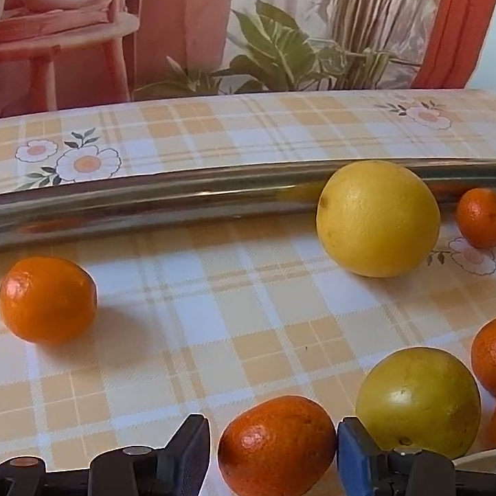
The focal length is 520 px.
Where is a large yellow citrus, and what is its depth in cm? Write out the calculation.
Position in the image: (376, 220)
Edge pixels: (370, 277), (386, 162)
Size in the image = √((386 − 370)² + (277 − 162)²) = 116 px
Actual size ≈ 5.3 cm
Depth = focal length × actual size / size in the image = 520 × 5.3 / 116 = 23.8 cm
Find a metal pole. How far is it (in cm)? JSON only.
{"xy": [74, 227], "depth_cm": 22.4}
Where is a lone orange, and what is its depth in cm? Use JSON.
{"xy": [47, 300], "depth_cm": 18.2}
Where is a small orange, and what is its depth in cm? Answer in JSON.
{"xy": [484, 218], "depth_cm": 26.6}
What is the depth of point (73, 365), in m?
0.195
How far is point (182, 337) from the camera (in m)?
0.212
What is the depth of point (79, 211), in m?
0.221
